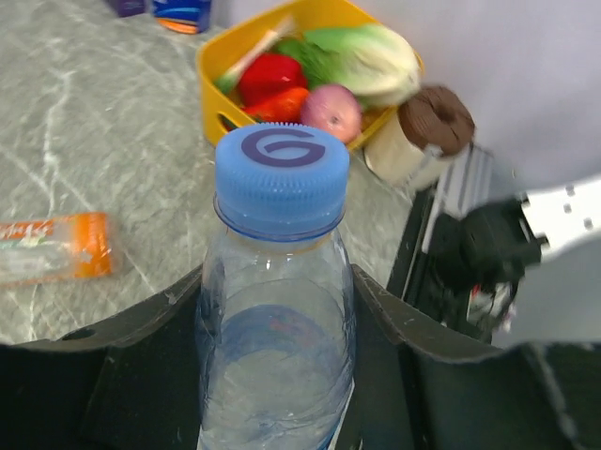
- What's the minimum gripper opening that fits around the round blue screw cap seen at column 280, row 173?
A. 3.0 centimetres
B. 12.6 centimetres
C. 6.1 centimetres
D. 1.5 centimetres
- A
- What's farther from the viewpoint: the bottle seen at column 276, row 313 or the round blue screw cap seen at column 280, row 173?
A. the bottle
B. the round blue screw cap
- A
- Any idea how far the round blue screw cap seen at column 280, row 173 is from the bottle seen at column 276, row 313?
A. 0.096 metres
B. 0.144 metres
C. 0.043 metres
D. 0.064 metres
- C
